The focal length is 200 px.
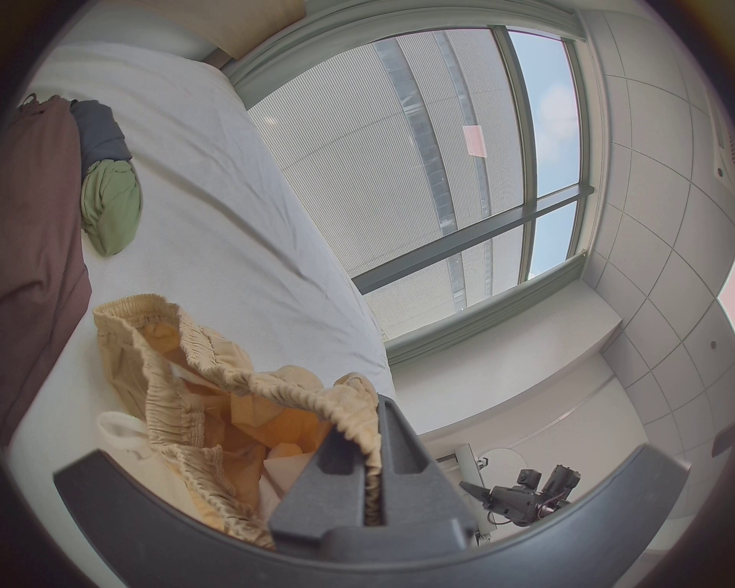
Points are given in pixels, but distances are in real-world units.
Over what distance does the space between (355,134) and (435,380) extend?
2.154m

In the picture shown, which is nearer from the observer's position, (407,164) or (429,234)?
(407,164)

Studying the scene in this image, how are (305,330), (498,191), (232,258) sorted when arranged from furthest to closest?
(498,191) > (305,330) > (232,258)

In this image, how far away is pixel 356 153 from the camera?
99.7 cm

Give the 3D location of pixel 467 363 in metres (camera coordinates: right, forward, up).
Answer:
(1.029, 1.831, -0.710)

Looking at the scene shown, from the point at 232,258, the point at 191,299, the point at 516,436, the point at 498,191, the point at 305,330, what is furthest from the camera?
the point at 516,436

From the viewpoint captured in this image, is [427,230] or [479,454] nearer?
[427,230]

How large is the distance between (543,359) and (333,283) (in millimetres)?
2113

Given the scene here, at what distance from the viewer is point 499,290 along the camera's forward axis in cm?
182.5

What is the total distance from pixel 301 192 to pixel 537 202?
188.5cm

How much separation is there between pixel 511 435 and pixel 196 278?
2898 millimetres

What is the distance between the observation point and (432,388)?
1.833 meters

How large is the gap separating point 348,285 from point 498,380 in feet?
5.575

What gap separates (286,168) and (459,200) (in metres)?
1.182

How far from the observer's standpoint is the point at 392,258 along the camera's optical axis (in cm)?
151.4

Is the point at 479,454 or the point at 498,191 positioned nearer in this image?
the point at 498,191

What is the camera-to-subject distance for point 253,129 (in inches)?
26.13

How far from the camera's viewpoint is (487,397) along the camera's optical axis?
5.154ft

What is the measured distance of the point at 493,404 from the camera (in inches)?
59.48

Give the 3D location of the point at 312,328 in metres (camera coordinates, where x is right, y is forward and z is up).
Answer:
(-0.164, 0.579, -0.104)

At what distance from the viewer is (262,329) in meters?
0.375

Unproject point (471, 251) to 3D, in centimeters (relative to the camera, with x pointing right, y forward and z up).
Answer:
(84.1, 147.1, 34.4)

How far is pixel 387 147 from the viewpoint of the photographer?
3.273 feet
